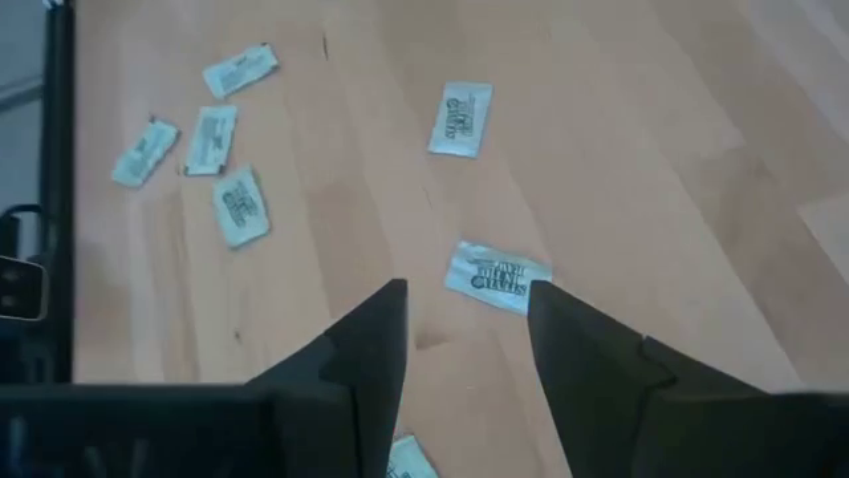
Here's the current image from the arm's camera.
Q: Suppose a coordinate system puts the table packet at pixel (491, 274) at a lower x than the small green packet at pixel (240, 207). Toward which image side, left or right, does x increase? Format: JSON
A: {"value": "left"}
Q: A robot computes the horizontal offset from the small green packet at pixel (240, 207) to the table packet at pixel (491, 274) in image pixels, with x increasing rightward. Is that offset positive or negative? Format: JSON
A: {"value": "positive"}
